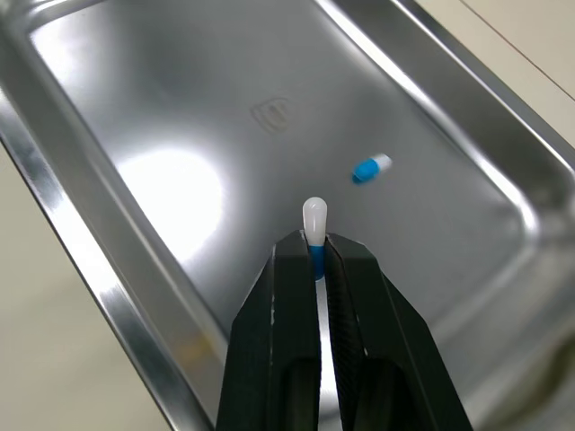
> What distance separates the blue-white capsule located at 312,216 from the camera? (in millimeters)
Approx. 102mm
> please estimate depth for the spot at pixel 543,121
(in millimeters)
Approx. 179mm
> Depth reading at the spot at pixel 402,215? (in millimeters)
Approx. 181mm
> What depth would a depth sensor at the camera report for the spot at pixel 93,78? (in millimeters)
Approx. 184mm
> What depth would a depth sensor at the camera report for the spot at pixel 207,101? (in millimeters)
Approx. 189mm
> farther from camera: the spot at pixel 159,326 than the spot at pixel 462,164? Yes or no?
No
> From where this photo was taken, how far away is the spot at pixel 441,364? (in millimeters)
Approx. 61mm
